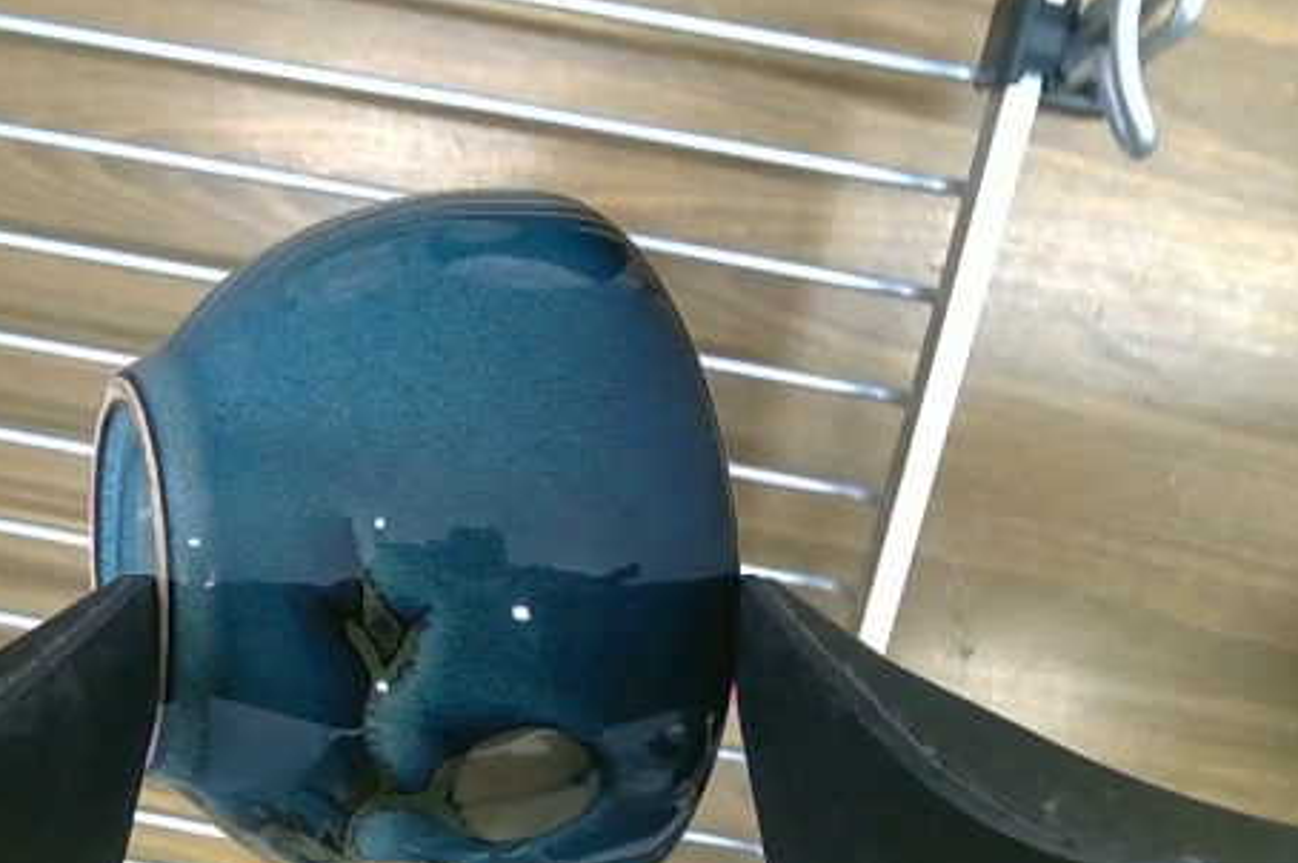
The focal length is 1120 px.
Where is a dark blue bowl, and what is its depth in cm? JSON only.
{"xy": [415, 478], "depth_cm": 13.7}
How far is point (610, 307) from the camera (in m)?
0.149
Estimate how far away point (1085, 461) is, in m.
0.301
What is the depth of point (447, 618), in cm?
13.4
